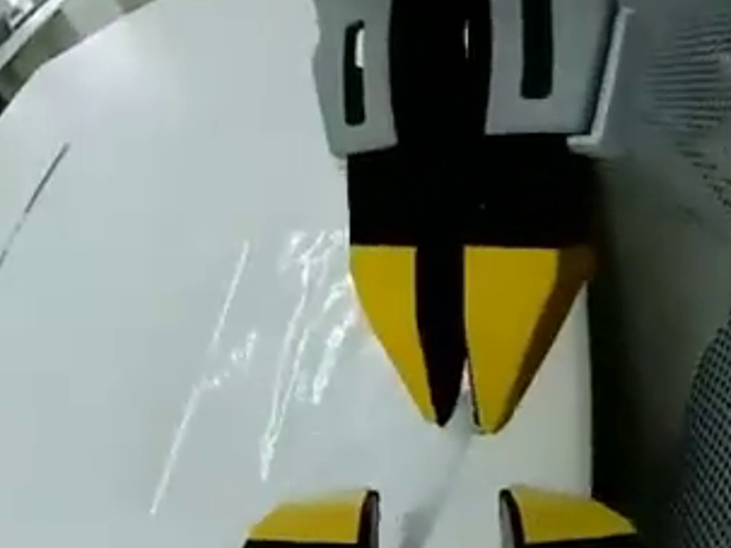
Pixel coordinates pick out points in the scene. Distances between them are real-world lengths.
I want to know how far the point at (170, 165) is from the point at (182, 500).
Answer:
about 28.0 cm
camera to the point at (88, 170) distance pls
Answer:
about 48.3 cm
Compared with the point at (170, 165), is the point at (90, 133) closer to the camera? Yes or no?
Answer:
no
